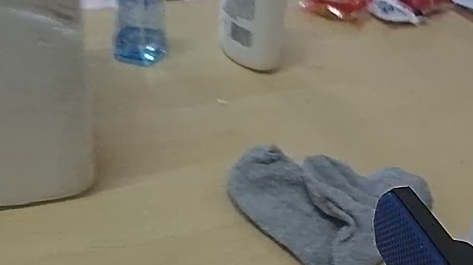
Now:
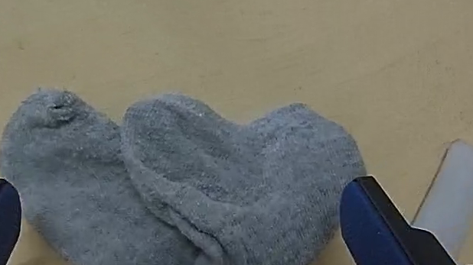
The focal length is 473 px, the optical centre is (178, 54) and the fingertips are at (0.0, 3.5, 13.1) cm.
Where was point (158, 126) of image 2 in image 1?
[323, 165]
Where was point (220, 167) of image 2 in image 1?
[354, 189]
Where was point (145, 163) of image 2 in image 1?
[316, 179]
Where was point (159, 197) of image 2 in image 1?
[324, 194]
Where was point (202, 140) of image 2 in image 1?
[345, 176]
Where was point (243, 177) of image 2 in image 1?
[365, 195]
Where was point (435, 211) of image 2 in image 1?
out of view
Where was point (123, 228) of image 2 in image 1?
[300, 216]
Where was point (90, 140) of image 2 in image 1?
[286, 171]
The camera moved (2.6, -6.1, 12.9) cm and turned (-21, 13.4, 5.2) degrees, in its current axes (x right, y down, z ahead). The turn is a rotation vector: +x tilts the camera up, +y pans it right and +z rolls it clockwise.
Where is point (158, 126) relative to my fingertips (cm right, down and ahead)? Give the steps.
Same point in image 1: (323, 165)
Lens distortion: large, but it mostly cancels out here
Corrected for the turn = (323, 165) rotated by (21, -13.4, -5.2) degrees = (207, -20)
Shift in y = -20 - 126 = -146 px
Pixels from centre = -20 - 54 = -74 px
Depth = (focal length · move down - pixels from centre · move ahead) / shift = (473 · (-6.1) - (-74) · 12.9) / (-146) = (-2885.3 - (-954.6)) / (-146) = -1930.7 / (-146) = 13.2 cm
Right of the camera = (x - centre x) · depth / focal length = (158 - 178) · 13.2 / 473 = -0.6 cm
Down from the camera = (y - centre y) · depth / focal length = (126 - 54) · 13.2 / 473 = 2.0 cm
From the fingertips = (right, down, depth) - fingertips = (-0.6, 2.0, 13.2) - (0.0, 3.5, 13.1) = (-0.6, -1.5, 0.1) cm
Would closing now pinch that exact spot? maybe
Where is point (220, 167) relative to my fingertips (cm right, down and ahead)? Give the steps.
Same point in image 1: (354, 189)
Lens distortion: too large to triangulate
Depth by eye ≈ 14.1 cm
Right of the camera = (x - centre x) · depth / focal length = (220 - 178) · 14.1 / 473 = 1.3 cm
Down from the camera = (y - centre y) · depth / focal length = (167 - 54) · 14.1 / 473 = 3.4 cm
From the fingertips = (right, down, depth) - fingertips = (1.3, 3.4, 14.1) - (0.0, 3.5, 13.1) = (1.3, -0.1, 1.0) cm
Would closing now pinch that exact spot? maybe
